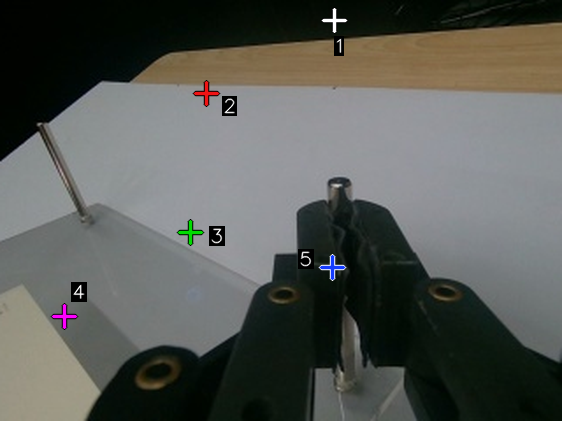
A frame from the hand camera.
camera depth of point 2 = 0.342 metres
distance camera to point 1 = 1.342 metres
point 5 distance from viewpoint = 0.075 metres
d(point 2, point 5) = 0.300 metres
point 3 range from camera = 0.216 metres
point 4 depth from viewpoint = 0.213 metres
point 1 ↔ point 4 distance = 1.383 metres
